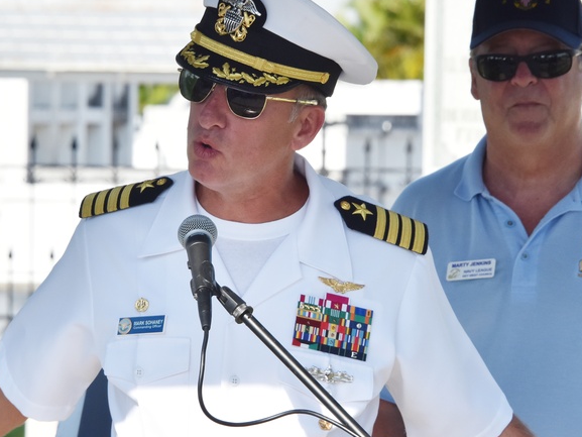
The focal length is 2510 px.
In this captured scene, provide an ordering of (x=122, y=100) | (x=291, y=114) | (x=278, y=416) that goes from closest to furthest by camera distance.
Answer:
1. (x=278, y=416)
2. (x=291, y=114)
3. (x=122, y=100)

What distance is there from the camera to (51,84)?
3572 cm

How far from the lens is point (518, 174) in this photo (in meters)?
6.31

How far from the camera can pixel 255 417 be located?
457cm

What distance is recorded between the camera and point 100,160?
3595 cm

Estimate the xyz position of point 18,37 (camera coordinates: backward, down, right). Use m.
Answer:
(-23.98, -1.73, -2.61)

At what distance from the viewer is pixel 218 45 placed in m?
4.81

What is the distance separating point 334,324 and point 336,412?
2.73 feet

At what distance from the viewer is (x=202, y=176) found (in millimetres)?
4689

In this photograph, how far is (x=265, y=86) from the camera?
4750 mm

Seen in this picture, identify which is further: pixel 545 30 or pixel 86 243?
pixel 545 30

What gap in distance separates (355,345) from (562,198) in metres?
1.60

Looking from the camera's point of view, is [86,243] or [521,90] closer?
[86,243]

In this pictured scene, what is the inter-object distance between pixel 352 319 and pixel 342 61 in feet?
1.80

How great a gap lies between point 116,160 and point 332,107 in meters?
3.65

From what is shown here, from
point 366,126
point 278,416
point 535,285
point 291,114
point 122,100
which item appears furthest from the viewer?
point 122,100

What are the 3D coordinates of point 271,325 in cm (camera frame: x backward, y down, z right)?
(-473, 20, -4)

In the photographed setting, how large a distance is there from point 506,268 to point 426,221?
0.40 meters

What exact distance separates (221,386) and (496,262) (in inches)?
62.2

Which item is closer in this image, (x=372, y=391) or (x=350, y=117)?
(x=372, y=391)

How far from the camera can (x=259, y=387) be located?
4.61m

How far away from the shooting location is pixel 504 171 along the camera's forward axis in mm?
6349

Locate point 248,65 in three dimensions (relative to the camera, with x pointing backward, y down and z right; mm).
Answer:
(-4757, -291, -80)
